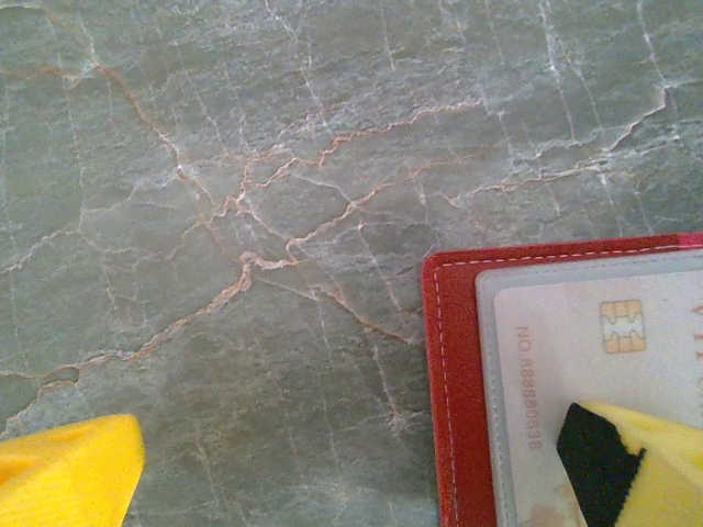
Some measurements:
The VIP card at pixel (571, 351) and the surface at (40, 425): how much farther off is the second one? approximately 0.8 inches
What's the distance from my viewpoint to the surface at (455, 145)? approximately 4.1 inches
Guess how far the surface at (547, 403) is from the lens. approximately 3.8 inches
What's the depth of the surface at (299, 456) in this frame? approximately 4.3 inches
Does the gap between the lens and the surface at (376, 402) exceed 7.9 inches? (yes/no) no
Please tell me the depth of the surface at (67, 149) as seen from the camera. approximately 4.4 inches
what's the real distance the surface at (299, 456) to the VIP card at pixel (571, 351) approximately 2.7 inches
